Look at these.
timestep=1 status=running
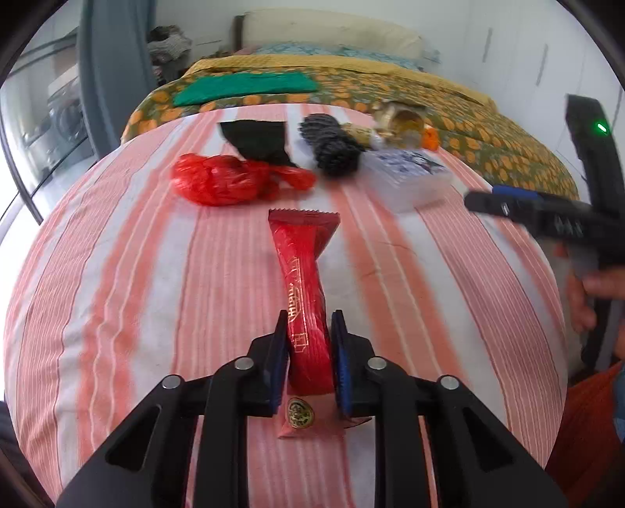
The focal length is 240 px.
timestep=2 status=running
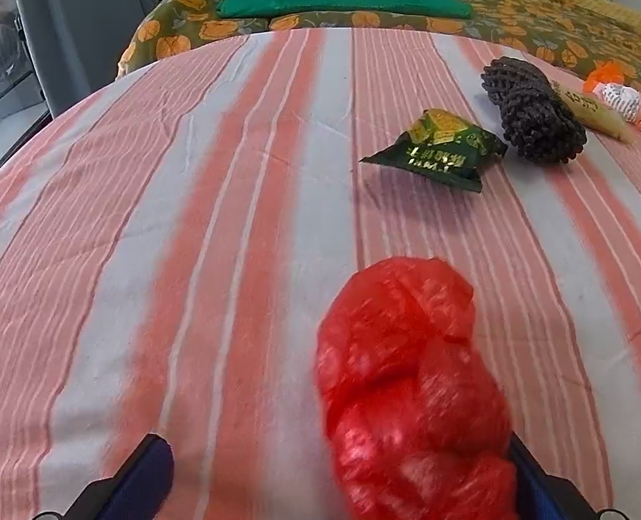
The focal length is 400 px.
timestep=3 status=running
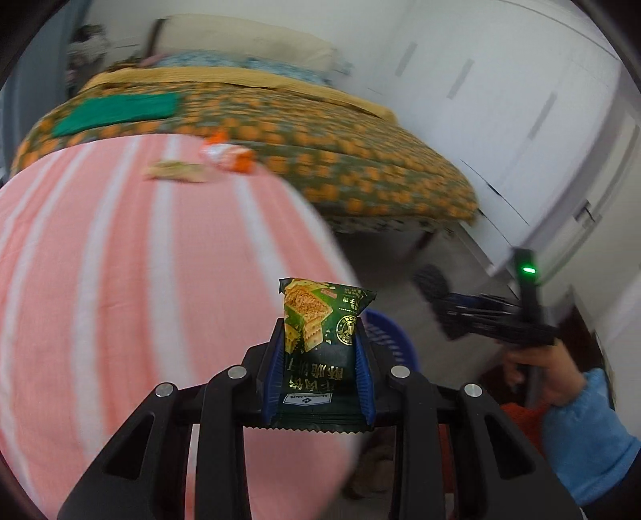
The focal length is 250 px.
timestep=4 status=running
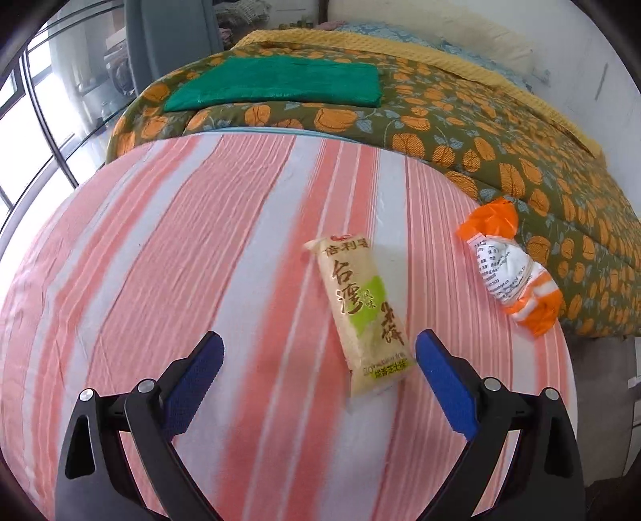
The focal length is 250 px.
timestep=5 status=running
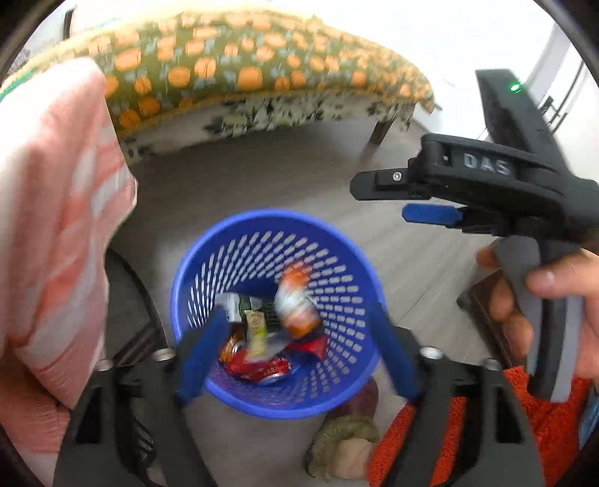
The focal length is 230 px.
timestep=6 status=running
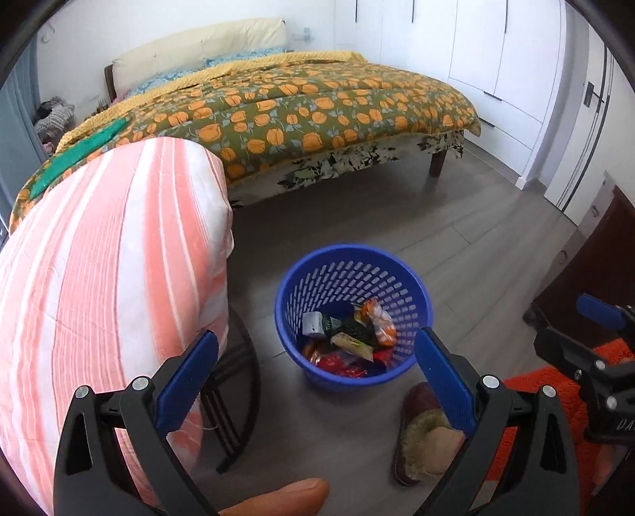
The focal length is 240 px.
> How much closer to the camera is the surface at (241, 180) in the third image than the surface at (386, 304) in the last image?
16.3 cm
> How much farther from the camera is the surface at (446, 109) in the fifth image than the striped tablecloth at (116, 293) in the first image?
96.8 cm
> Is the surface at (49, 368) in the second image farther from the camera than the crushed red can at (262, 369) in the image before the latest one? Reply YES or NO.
NO
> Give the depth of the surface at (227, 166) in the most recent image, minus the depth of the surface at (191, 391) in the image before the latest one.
41.2 cm
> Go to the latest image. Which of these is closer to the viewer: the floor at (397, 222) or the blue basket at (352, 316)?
the blue basket
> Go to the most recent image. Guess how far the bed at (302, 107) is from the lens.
50.8 cm
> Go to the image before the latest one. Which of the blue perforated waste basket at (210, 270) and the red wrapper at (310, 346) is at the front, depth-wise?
the blue perforated waste basket
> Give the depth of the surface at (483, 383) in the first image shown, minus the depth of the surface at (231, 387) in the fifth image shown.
-11.5 cm
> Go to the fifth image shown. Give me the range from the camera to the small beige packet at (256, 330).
36.4 cm
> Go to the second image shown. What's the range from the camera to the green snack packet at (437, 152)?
18.8 cm
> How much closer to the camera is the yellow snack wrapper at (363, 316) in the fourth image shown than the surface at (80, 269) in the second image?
4.6 cm
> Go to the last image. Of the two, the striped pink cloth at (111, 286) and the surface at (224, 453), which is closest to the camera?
the striped pink cloth at (111, 286)
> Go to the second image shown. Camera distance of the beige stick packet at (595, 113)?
25.2 cm
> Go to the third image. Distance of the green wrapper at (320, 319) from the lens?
10.9 cm
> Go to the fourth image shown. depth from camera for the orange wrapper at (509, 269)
12.5 cm
